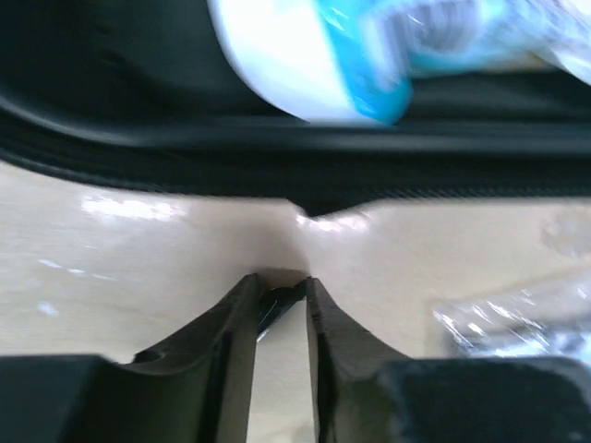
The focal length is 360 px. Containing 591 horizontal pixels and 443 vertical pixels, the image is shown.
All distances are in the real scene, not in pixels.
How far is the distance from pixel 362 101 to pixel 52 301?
0.136 metres

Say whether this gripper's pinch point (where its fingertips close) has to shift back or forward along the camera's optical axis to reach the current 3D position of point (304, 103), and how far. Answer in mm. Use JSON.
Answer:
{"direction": "back", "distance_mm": 48}

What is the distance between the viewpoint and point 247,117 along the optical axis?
12.7 centimetres

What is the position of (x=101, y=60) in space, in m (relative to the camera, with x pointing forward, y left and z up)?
(0.114, 0.064, 0.052)

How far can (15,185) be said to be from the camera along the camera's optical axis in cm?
12.4

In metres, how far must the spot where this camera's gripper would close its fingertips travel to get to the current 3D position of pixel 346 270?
0.030

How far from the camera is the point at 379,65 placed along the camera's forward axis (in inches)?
3.79

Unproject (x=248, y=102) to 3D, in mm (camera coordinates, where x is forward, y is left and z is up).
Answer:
(126, 18, 43)

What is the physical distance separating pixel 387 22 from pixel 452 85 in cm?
5.4

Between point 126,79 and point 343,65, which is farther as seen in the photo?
point 126,79

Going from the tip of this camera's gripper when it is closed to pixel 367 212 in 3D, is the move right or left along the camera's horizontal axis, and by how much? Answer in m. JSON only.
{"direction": "right", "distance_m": 0.036}

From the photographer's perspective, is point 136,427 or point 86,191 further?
point 86,191

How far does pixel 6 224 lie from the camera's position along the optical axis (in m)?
0.127

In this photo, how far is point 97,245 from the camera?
0.441ft

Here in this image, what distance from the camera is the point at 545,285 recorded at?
18.0 cm

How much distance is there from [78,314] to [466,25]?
166mm

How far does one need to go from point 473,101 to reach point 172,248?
0.423 feet

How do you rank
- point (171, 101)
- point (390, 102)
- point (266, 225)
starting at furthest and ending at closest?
1. point (266, 225)
2. point (171, 101)
3. point (390, 102)

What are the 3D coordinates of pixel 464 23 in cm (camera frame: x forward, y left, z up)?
(9.4, -4.3, 5.3)

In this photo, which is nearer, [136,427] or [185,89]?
[136,427]

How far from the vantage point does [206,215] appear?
139mm

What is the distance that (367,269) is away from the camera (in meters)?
0.159

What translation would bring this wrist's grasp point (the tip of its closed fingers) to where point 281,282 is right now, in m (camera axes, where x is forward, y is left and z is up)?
(0.005, 0.000, 0.000)

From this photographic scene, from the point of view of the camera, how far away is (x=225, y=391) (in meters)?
0.079

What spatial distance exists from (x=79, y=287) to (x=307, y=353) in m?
0.099

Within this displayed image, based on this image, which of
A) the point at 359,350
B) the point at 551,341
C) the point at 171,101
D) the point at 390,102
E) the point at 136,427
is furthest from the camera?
the point at 551,341

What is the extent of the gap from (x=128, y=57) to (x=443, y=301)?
16.4 cm
